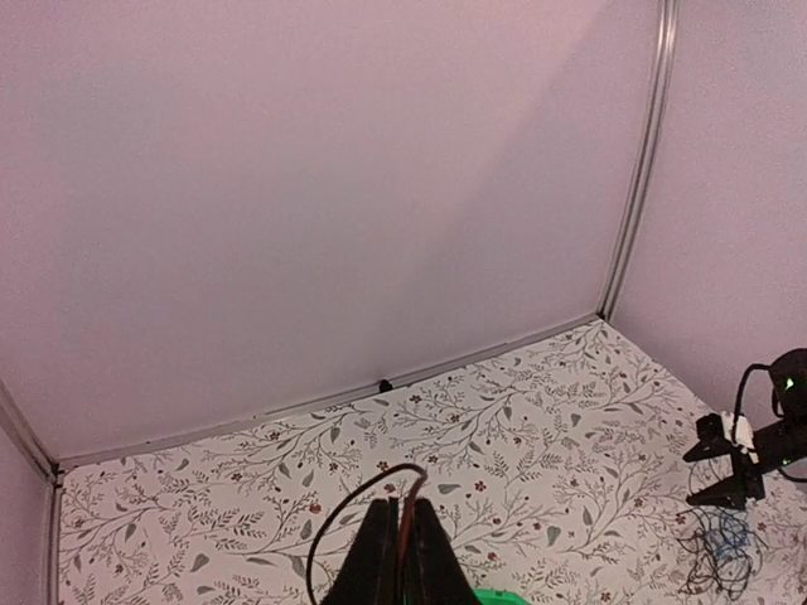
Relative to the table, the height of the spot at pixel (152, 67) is 52.6 centimeters.
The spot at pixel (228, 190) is 36.6 centimeters above the table.
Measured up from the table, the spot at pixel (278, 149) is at 40.7 centimeters.
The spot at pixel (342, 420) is 0.0 centimeters above the table.
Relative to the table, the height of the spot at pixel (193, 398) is 5.9 centimeters.
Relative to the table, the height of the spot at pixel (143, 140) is 44.6 centimeters.
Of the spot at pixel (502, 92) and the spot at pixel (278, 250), the spot at pixel (278, 250) is lower.
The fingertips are 42.9 centimeters off the table.
